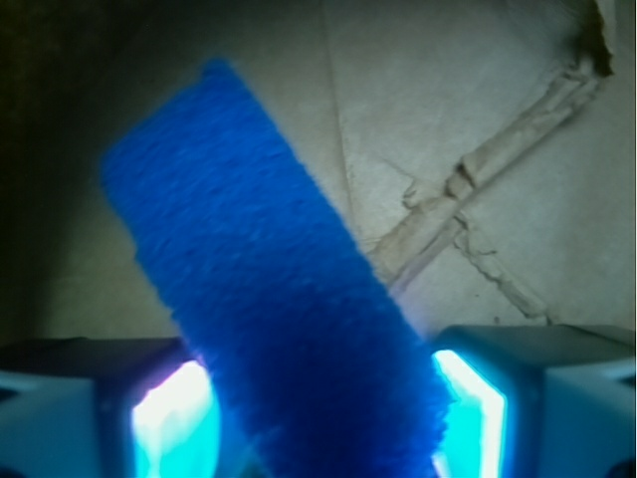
### Distance of pixel [12, 262] from camera < 4 centimetres? Answer yes or no.
No.

### Camera distance of pixel [586, 295]? Roughly is fine. Tell me briefly.
Pixel [586, 295] sits 6 centimetres from the camera.

### How far does the camera sit from pixel [114, 295]? Roughly is fine. Tell me briefly.
Looking through the camera, pixel [114, 295] is about 7 centimetres away.

